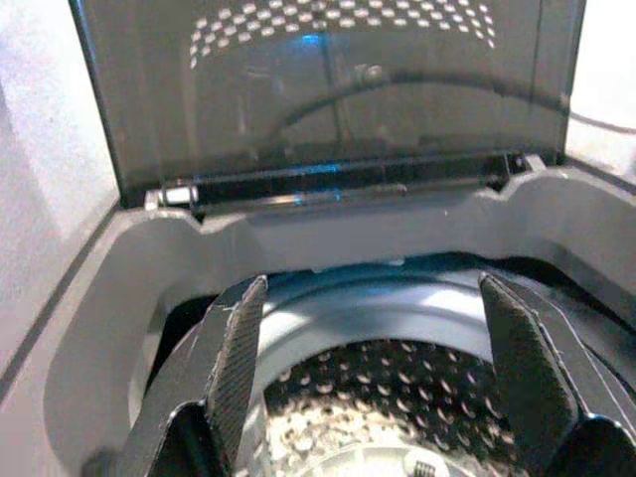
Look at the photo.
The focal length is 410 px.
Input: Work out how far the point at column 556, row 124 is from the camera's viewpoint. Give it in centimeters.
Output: The distance from the camera to the point at column 556, row 124 is 39.6 cm.
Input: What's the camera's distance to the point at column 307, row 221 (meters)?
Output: The distance from the camera to the point at column 307, row 221 is 0.375 m.
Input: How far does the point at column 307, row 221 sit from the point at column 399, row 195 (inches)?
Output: The segment joining the point at column 399, row 195 and the point at column 307, row 221 has a length of 3.6 in.
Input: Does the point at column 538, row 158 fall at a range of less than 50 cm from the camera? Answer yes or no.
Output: Yes.
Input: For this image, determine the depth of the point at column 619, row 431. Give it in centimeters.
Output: Looking through the camera, the point at column 619, row 431 is about 6.5 cm away.
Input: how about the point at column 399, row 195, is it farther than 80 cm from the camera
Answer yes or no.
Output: No.
